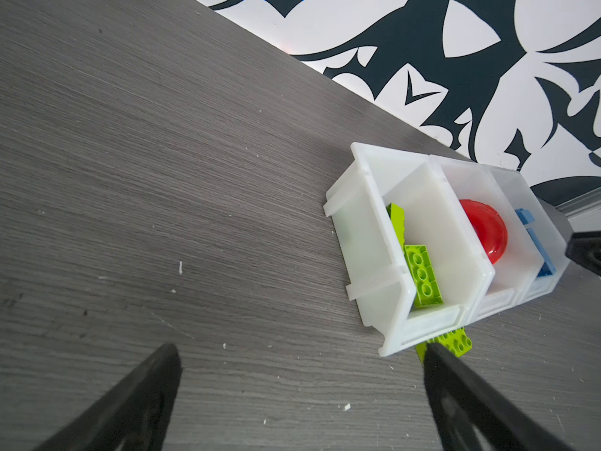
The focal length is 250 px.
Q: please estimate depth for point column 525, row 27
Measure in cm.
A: I'd say 40.4 centimeters.
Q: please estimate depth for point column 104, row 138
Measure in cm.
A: I'd say 22.4 centimeters.
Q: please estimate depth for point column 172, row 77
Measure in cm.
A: I'd say 28.8 centimeters.
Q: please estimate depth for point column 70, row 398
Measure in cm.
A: I'd say 15.2 centimeters.
